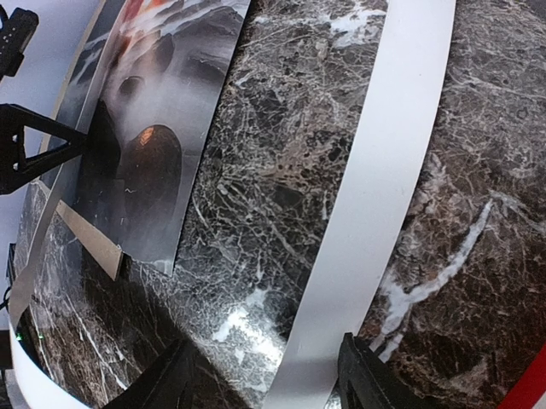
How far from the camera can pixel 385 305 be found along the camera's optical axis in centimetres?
9.2

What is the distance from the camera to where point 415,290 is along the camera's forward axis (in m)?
0.087

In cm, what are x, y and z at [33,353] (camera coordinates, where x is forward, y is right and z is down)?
(29.3, -33.7, 21.5)

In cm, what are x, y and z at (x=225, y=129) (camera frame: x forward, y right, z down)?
(14.1, -2.0, -3.8)

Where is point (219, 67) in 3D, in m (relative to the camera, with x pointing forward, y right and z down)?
(0.146, -0.025, -0.075)

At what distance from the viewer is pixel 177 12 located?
180 mm

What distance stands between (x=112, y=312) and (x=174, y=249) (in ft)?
0.278

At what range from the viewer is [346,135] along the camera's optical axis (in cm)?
10.8

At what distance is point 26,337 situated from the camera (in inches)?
12.06

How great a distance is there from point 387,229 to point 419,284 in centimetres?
2.2

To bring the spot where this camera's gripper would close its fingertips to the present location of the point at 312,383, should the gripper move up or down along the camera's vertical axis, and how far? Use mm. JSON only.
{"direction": "down", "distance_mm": 19}

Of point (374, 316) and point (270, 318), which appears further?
point (270, 318)

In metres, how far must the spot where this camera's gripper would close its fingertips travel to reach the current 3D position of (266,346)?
0.021

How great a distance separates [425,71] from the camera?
9.3cm

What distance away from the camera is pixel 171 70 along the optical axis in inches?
6.55

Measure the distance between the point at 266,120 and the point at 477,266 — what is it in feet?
0.341

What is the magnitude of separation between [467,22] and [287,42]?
0.085 m

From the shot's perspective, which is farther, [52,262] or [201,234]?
[52,262]

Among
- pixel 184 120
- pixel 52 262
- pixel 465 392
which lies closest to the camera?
pixel 465 392

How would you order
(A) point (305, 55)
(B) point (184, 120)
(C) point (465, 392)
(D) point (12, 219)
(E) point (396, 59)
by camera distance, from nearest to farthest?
(C) point (465, 392)
(E) point (396, 59)
(A) point (305, 55)
(B) point (184, 120)
(D) point (12, 219)

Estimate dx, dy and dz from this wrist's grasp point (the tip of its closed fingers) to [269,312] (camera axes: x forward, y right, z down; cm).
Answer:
(2.1, 0.1, -0.8)

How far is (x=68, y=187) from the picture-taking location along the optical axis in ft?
0.775

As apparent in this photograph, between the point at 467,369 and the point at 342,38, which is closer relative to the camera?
the point at 467,369

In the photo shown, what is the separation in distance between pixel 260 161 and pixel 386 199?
5.7cm

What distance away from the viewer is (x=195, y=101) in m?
0.150

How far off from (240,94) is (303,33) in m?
0.044

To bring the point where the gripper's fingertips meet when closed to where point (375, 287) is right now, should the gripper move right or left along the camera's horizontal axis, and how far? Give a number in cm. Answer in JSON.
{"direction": "right", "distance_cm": 3.8}
